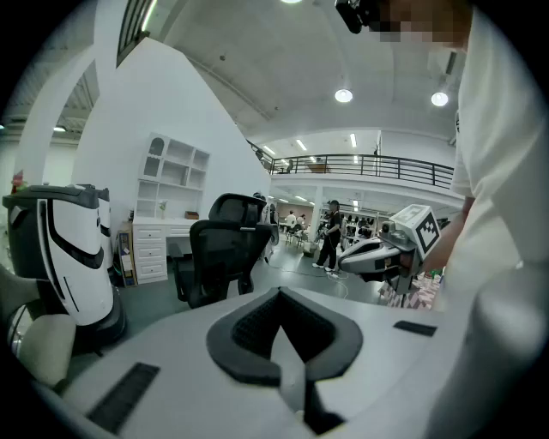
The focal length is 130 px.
proximity winner the spot at pixel (196, 141) vs the spot at pixel (283, 105): the spot at pixel (196, 141)
the chair @ (224, 253) z distance from camera: 0.7 metres
estimated depth of the desk @ (159, 234): 1.2 metres
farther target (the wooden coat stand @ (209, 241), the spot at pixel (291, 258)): not in frame
the spot at pixel (279, 129) / the spot at pixel (381, 182) distance: 5.6 metres
